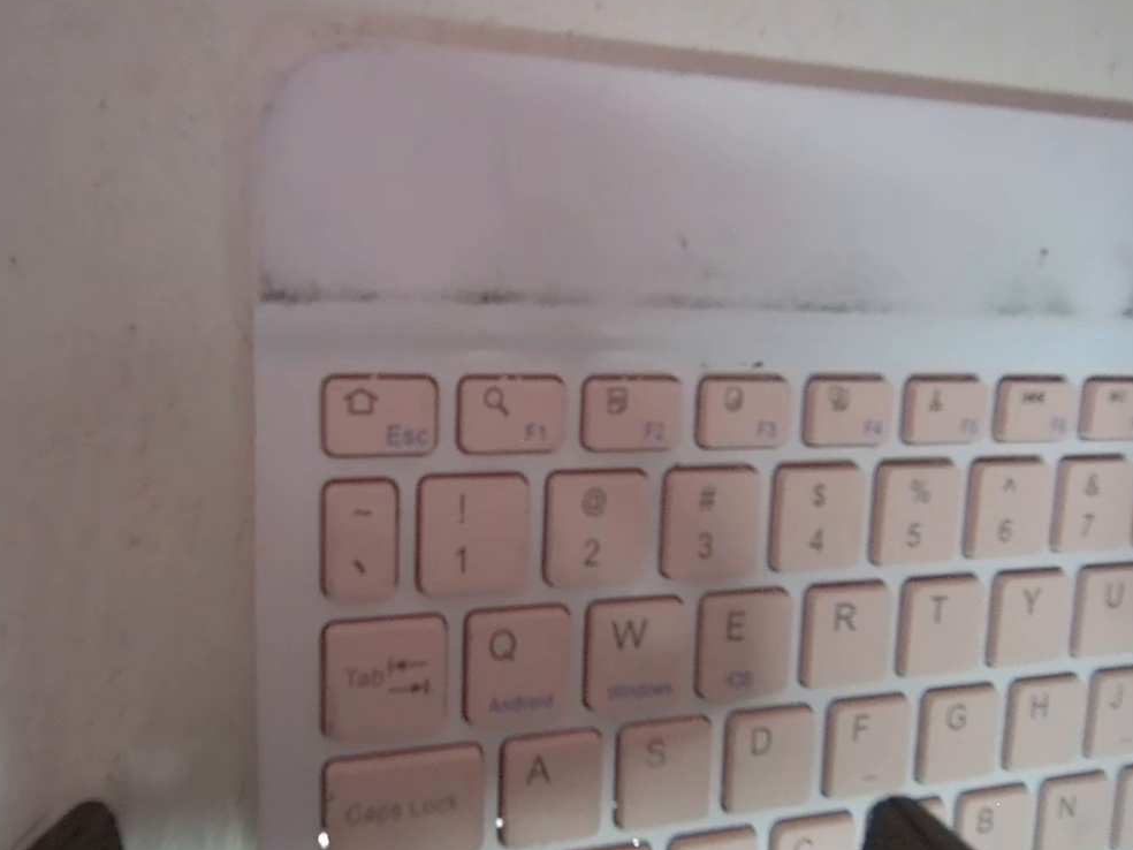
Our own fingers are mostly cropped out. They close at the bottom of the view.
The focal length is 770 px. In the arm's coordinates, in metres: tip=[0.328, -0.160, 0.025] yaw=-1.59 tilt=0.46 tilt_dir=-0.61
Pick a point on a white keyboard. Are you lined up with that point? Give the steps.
White keyboard: pixel (744, 529)
Going straight down, the gripper lands at: (466, 785)
Error right in the image ≈ 0.042 m
Error up in the image ≈ 0.032 m
Image right, in the arm's axes = (cos(yaw), sin(yaw)) = (cos(-1.59), sin(-1.59)) = (-0.019, -1.000)
Image up, in the arm's axes = (-sin(yaw), cos(yaw)) = (1.000, -0.019)
Move = error right · image right + error up · image up = 0.042 · (-0.019, -1.000) + 0.032 · (1.000, -0.019) = (0.031, -0.043) m
Target = tip + move = (0.328, -0.160) + (0.031, -0.043) = (0.359, -0.203) m
Length of the move = √(0.031² + (-0.043)²) = 0.053 m
Lined up (within 0.02 m)? 0.053 ≥ 0.02, so no
